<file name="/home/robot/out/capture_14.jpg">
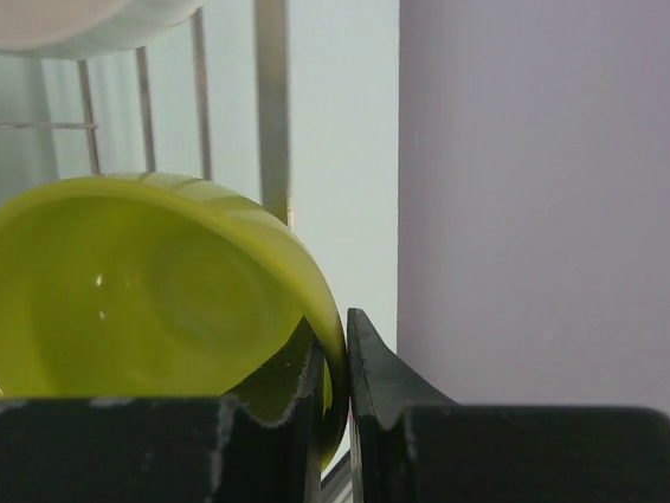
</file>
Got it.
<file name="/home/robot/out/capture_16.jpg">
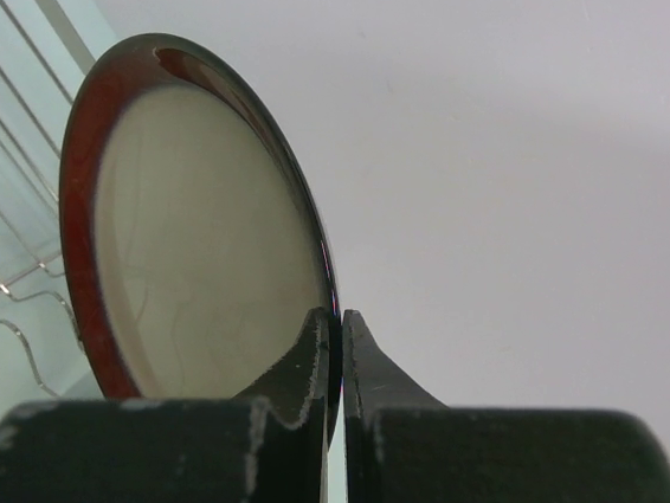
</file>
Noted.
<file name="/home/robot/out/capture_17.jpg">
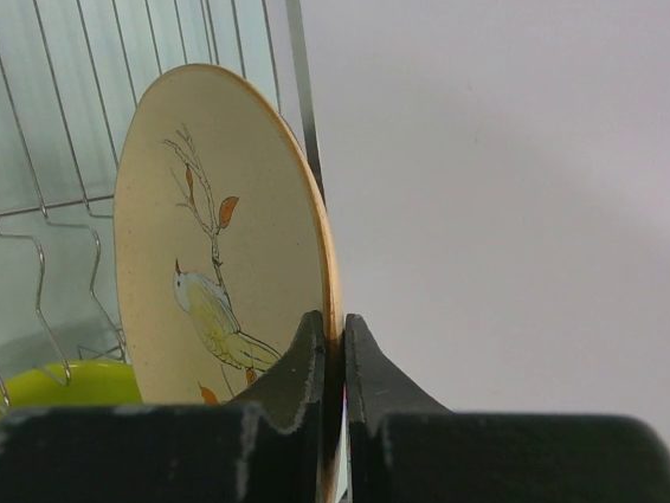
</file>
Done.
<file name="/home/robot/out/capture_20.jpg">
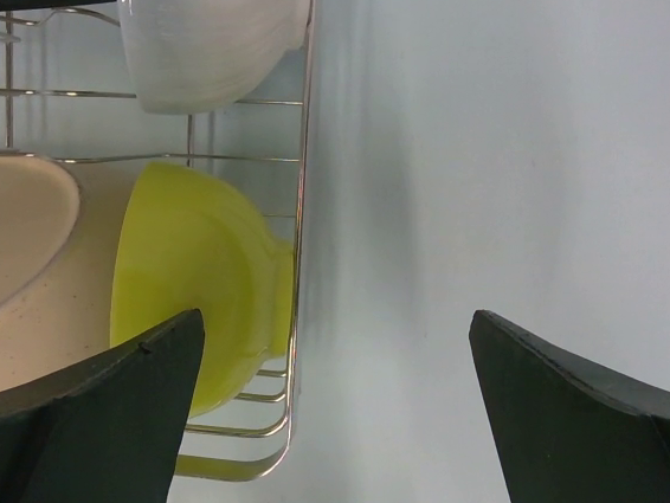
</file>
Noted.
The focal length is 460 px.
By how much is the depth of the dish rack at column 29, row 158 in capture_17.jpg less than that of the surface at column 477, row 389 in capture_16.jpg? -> 23.5 cm
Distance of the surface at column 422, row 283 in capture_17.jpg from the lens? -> 54.8 cm
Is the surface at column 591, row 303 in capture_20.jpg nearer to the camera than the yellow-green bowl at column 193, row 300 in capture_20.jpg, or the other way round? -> The yellow-green bowl at column 193, row 300 in capture_20.jpg
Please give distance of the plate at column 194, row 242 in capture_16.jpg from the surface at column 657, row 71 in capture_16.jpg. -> 34.7 cm
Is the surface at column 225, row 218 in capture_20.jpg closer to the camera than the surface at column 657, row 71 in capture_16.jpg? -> Yep
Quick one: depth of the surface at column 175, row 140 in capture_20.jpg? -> 28.3 cm
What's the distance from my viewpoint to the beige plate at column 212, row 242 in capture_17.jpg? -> 20.0 cm
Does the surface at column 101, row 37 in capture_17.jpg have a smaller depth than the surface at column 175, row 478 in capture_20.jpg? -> Nope
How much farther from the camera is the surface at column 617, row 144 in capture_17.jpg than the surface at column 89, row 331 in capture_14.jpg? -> 25.0 cm
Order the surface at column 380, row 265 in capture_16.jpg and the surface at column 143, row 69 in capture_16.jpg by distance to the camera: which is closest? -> The surface at column 143, row 69 in capture_16.jpg
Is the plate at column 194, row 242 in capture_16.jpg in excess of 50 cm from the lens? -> Nope
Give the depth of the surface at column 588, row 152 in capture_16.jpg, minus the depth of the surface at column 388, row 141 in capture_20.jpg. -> 10.5 cm
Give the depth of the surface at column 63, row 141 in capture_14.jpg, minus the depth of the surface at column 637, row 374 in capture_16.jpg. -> -26.0 cm
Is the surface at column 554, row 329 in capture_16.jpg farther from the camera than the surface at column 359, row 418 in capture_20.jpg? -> Yep
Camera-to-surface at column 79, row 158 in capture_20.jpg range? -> 28.8 cm
